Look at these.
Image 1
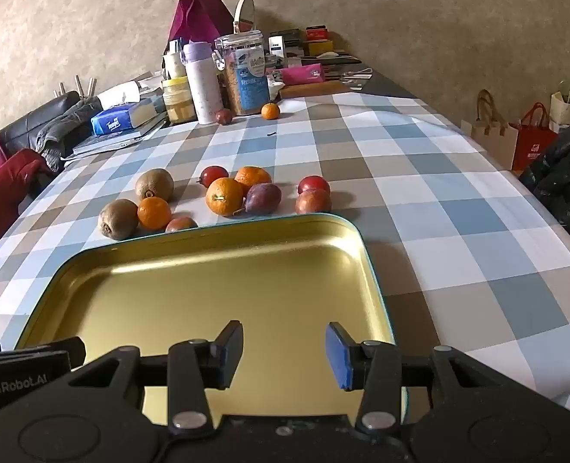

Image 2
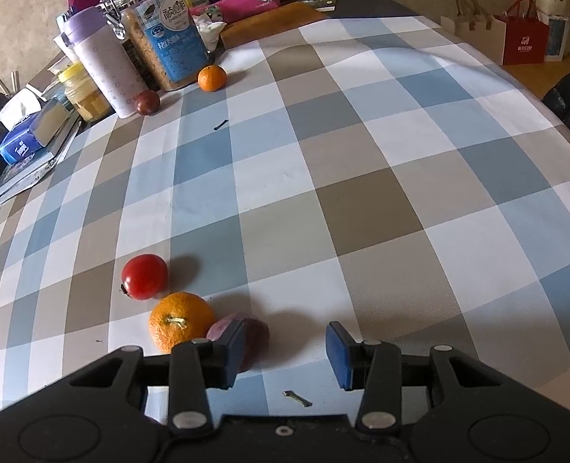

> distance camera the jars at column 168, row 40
14.2 inches from the camera.
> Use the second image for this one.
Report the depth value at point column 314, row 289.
The depth is 8.0 inches.
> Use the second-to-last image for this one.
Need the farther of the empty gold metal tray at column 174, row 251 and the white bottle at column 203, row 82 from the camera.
The white bottle is further away.
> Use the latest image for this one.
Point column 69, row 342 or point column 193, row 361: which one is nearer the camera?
That's point column 193, row 361.
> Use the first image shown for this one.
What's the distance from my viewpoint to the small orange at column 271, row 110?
24.3 inches, roughly.
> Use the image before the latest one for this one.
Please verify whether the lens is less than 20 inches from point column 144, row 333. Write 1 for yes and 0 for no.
1
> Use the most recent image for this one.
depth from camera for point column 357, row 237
Roughly 8.5 inches from the viewpoint.
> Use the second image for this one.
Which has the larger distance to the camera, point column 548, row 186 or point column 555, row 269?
Point column 548, row 186, I'd say.
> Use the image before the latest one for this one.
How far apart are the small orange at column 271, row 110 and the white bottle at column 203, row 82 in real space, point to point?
The distance is about 6.5 inches.
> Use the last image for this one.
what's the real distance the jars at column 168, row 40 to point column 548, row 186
Estimated: 18.1 inches.
